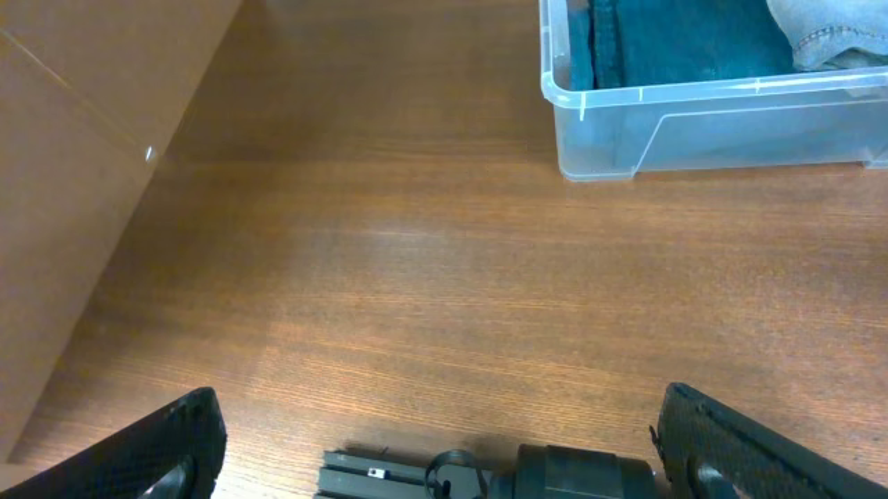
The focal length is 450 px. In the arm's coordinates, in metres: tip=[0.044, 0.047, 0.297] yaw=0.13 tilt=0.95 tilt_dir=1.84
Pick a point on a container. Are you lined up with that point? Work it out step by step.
Container: pixel (802, 118)
Where the gripper would land, going straight down: (515, 464)
Error right in the image ≈ 0.242 m
Error up in the image ≈ 0.239 m
Image right, in the arm's axes = (cos(yaw), sin(yaw)) = (cos(0.13), sin(0.13)) = (0.992, 0.130)
Image up, in the arm's axes = (-sin(yaw), cos(yaw)) = (-0.130, 0.992)
Move = error right × image right + error up × image up = 0.242 × (0.992, 0.130) + 0.239 × (-0.130, 0.992) = (0.209, 0.269) m
Goal = tip + move = (0.044, 0.047) + (0.209, 0.269) = (0.253, 0.316) m
Length of the move = √(0.209² + 0.269²) = 0.341 m
Lined up (within 0.02 m)? 0.341 ≥ 0.02, so no
